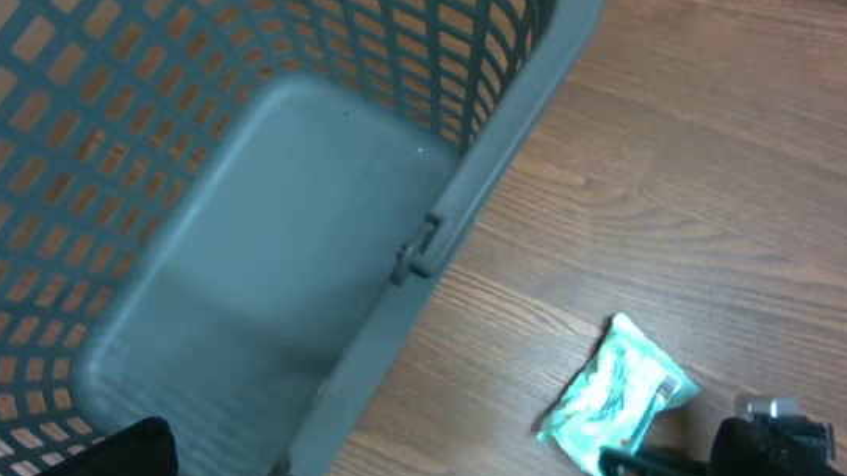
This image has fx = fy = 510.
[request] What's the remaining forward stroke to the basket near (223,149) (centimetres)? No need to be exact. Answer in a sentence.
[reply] Only counting the approach direction, the basket near (223,149) is forward of the fingertip plane by 40 cm.
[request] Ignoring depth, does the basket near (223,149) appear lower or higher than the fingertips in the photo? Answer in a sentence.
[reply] In the photo, the basket near (223,149) appears higher than the fingertips.
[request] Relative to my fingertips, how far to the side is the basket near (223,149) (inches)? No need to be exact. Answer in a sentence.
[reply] The left/right displacement of the basket near (223,149) relative to the tool tip is 8 in left.
